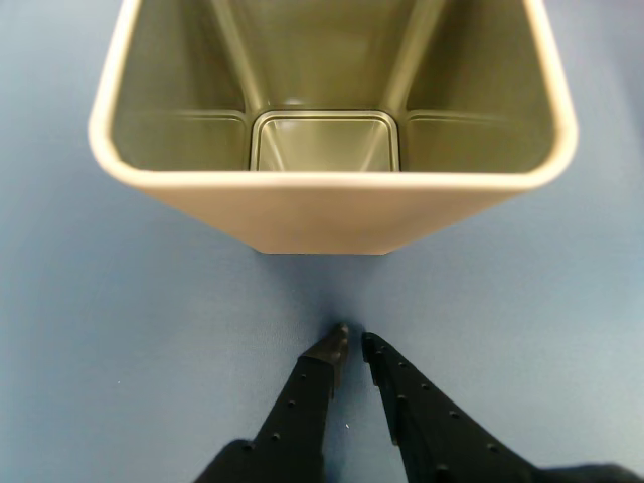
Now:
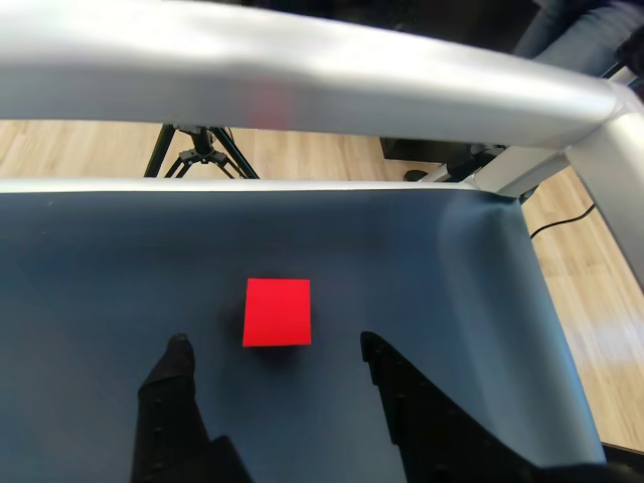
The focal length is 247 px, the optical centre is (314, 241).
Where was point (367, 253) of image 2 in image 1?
out of view
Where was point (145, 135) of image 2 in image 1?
out of view
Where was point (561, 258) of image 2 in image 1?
out of view
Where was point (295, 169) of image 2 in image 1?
out of view
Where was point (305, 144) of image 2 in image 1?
out of view
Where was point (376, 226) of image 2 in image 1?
out of view
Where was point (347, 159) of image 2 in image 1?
out of view
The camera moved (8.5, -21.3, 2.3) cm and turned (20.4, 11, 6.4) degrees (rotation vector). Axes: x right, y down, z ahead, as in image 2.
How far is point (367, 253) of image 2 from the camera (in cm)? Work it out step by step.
Match in image 1: out of view, so can't triangulate
Depth by eye ≈ 19.6 cm
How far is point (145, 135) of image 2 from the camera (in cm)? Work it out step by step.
Match in image 1: out of view, so can't triangulate
Depth by eye ≈ 103.9 cm
